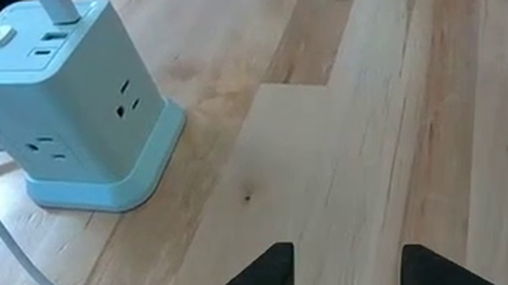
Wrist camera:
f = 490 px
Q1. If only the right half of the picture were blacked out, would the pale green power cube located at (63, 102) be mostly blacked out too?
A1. No

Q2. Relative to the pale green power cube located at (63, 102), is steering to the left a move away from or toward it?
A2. Toward

